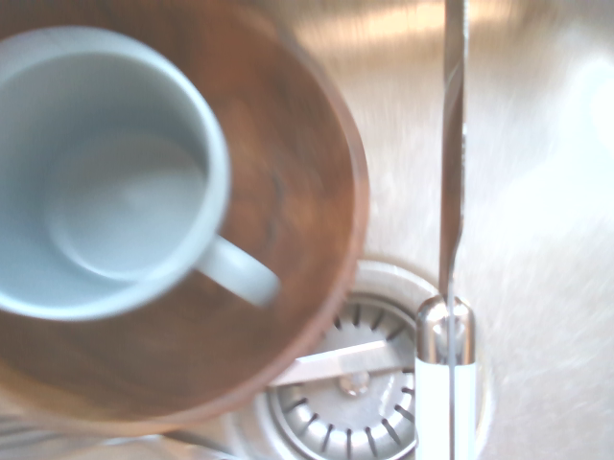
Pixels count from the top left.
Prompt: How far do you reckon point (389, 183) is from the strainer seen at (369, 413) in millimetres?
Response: 109

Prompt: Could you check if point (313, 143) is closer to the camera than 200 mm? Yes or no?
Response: no

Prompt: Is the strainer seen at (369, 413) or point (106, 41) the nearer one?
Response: point (106, 41)

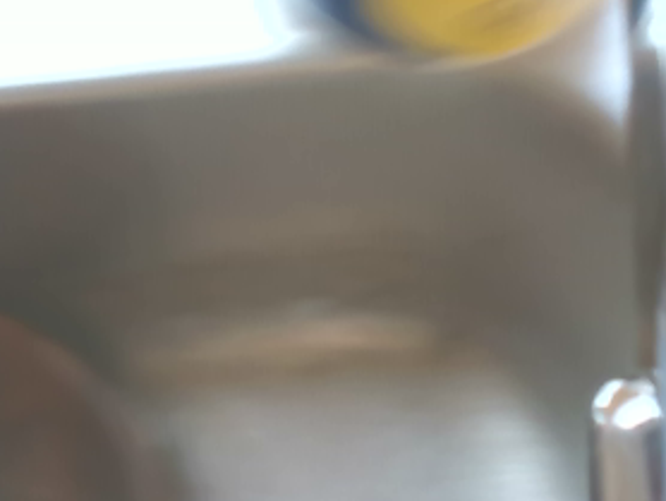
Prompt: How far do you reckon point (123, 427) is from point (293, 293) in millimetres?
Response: 89

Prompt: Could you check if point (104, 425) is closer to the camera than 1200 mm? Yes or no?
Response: yes

